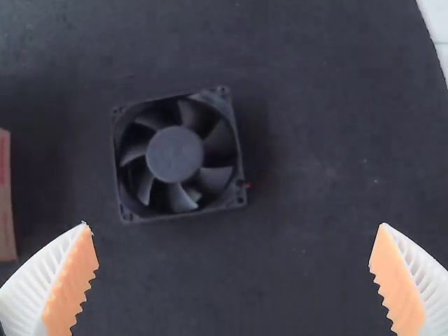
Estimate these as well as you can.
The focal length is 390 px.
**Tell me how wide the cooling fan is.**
Approximately 92 millimeters

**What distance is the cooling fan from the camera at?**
Approximately 272 millimeters

